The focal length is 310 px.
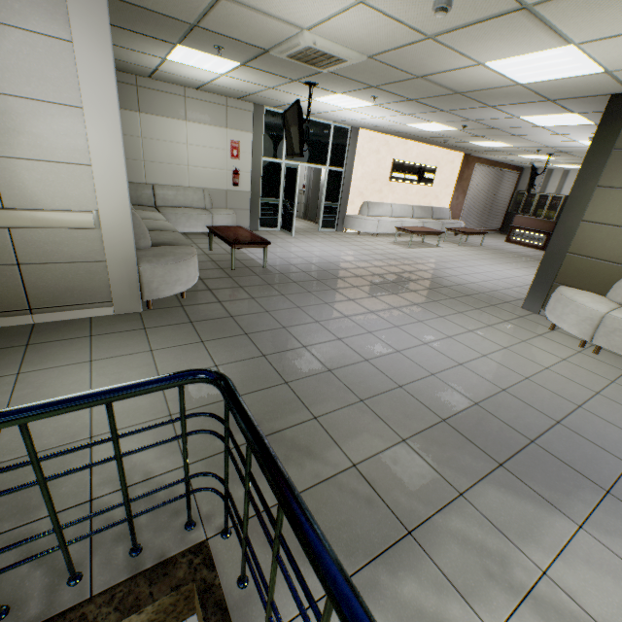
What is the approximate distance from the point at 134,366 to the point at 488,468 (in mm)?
3034

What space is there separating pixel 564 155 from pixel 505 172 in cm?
513

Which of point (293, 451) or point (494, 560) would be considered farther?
point (293, 451)

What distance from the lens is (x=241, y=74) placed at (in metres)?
5.65

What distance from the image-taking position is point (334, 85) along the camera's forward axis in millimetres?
5586

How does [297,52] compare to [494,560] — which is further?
[297,52]

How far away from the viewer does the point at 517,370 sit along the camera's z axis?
3.60 metres

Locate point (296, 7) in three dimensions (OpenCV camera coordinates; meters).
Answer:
(-0.14, -3.03, 3.11)

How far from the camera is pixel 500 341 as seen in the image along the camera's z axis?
4266 mm

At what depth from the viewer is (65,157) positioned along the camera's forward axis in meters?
2.96

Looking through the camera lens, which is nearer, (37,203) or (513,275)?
(37,203)

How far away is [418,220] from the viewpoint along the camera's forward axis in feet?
40.0

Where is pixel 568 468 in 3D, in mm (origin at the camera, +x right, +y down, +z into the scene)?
(1934, 1188, 2340)

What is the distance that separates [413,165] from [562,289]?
8.68 metres

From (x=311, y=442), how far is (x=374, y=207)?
1050 cm

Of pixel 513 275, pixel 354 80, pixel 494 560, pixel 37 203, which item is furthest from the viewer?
pixel 513 275

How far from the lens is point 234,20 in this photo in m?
3.57

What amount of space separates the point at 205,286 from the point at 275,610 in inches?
170

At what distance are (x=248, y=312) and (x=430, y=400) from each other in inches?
97.7

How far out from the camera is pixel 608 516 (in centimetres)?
202

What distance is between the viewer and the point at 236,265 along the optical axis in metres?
6.05

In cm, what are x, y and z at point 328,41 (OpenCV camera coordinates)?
(22, -329, 379)

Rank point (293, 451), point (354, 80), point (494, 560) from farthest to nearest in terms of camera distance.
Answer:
point (354, 80)
point (293, 451)
point (494, 560)
